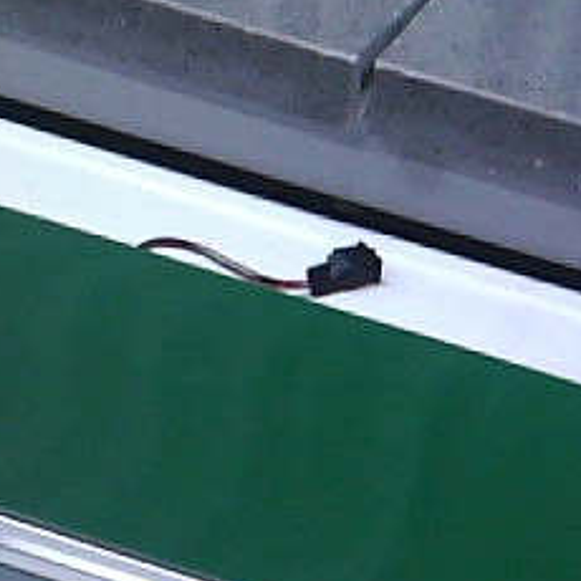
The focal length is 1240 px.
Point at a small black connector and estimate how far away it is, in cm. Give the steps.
Location: (349, 266)
Endpoints: (309, 278), (380, 260)
Size in pixels = sqrt((380 - 309)^2 + (278 - 260)^2) = 73 px
Real size ≈ 3.7 cm
Depth = focal length * real size / size in pixels = 1240 * 3.7 / 73 = 62.8 cm
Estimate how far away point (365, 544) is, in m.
0.395
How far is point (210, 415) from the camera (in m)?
0.430
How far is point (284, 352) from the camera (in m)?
0.464
